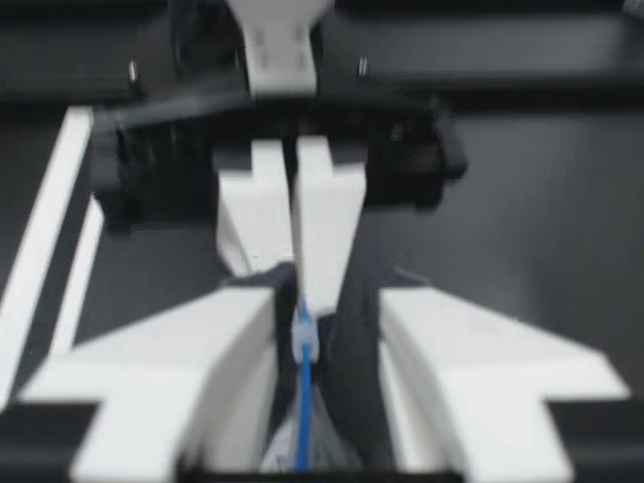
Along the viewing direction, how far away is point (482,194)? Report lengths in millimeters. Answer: around 466 mm
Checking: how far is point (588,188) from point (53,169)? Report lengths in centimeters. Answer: around 39.4 cm
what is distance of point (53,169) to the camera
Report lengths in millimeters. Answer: around 470 mm
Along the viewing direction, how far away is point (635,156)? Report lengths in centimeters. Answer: around 49.8 cm
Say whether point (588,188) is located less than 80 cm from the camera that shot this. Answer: yep
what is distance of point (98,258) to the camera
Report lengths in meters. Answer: around 0.418 m
